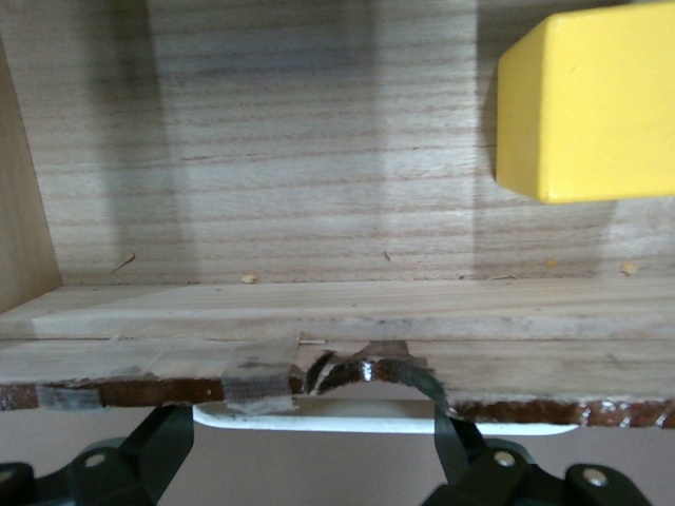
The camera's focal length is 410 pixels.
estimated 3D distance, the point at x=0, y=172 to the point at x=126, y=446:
13.9 centimetres
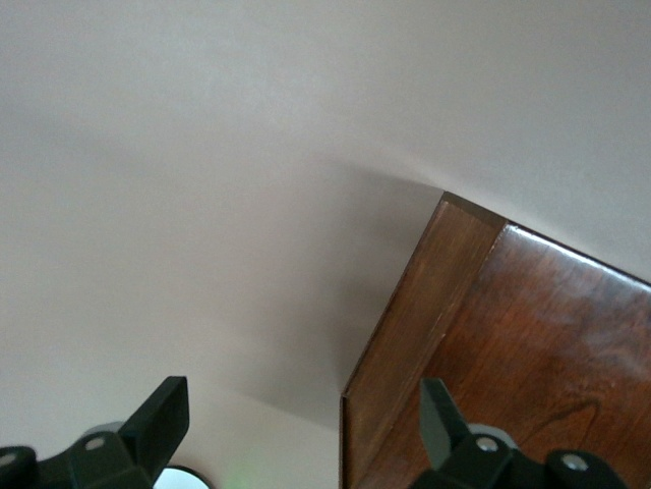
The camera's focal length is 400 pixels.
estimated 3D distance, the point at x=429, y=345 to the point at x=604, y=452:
19.7 centimetres
